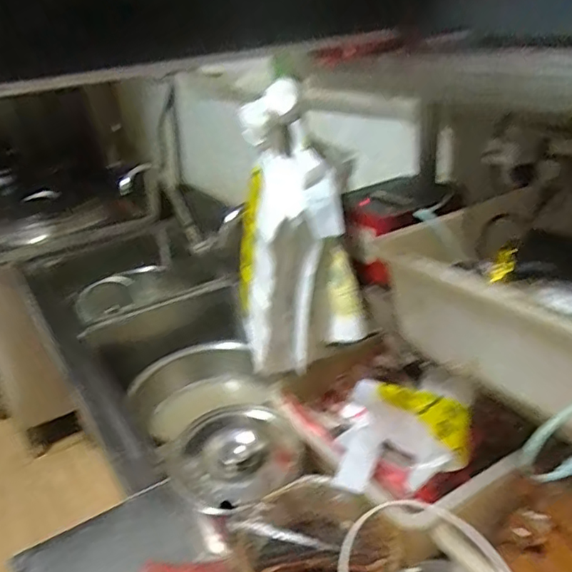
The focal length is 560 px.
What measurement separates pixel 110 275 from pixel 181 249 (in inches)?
8.97

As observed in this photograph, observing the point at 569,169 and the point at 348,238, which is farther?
the point at 348,238

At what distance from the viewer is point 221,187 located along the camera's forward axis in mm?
1871

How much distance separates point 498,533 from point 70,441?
69.83 inches

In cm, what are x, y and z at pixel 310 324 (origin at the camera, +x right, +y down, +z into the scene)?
(3.3, 5.1, 75.9)

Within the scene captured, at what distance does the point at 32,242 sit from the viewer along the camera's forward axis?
1.830 meters

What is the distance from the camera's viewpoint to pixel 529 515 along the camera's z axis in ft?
2.150

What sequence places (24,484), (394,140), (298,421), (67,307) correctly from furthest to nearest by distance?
(24,484) > (67,307) > (394,140) > (298,421)

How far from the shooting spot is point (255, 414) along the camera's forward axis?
2.701ft

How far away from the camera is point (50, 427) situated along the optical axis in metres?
2.072

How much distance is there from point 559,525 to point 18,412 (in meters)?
2.103

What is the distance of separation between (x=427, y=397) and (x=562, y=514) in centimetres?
19.6

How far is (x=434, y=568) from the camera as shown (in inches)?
24.28

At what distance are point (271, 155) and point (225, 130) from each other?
3.278 ft

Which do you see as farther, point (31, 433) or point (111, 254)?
point (31, 433)

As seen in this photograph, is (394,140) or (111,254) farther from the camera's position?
(111,254)

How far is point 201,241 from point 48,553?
108.7 centimetres

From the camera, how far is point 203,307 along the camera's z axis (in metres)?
1.497

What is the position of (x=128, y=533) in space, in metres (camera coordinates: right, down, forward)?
(-0.215, 0.339, 0.771)

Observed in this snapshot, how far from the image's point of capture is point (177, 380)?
1378mm

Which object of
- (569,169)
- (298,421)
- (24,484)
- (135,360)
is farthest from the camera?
(24,484)

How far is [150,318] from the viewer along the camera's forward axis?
4.687 feet

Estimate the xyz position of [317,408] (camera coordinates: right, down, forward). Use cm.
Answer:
(4.6, 18.3, 84.1)
